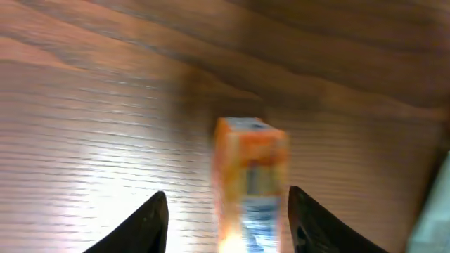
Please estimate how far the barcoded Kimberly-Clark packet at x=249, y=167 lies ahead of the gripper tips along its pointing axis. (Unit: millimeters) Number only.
7
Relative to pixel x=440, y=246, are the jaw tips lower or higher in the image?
higher
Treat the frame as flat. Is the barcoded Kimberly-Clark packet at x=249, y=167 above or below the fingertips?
above
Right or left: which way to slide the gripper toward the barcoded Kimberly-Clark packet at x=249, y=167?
right
